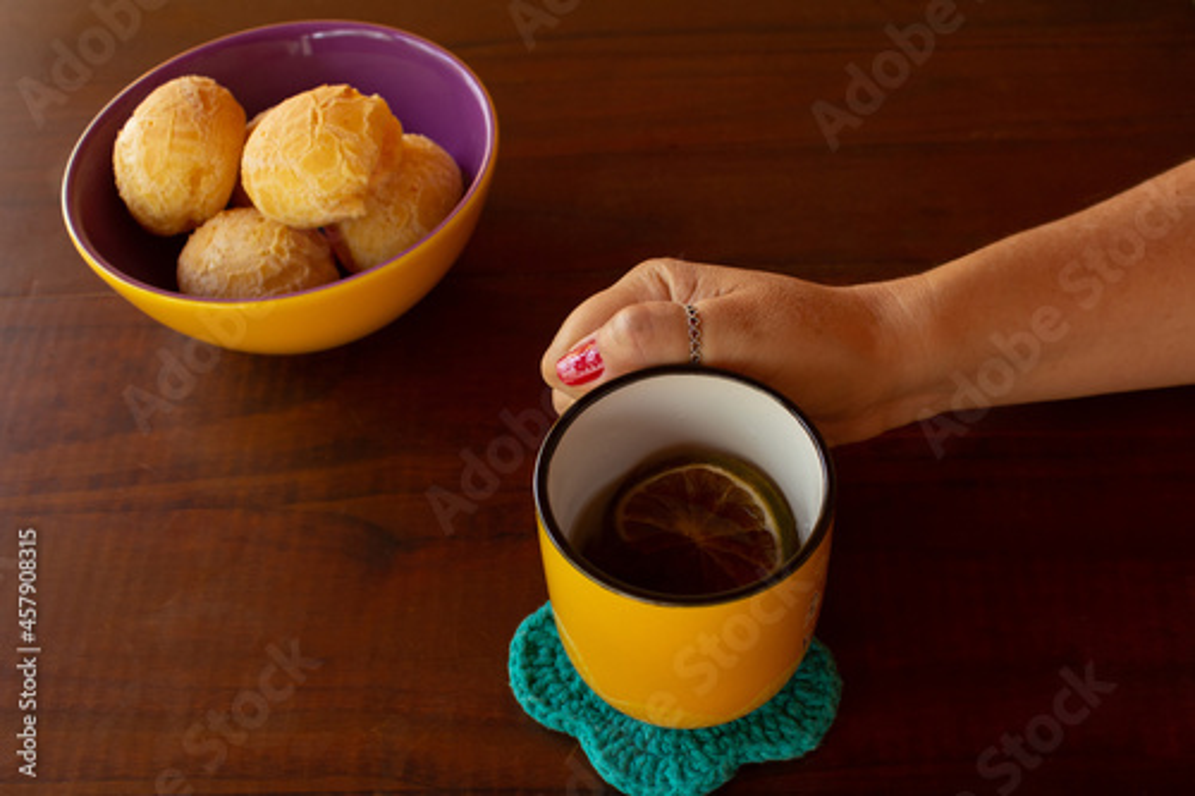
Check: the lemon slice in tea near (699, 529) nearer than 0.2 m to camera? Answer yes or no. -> no
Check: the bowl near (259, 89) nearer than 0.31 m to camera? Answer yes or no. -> no
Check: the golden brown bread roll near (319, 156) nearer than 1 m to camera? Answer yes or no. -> yes
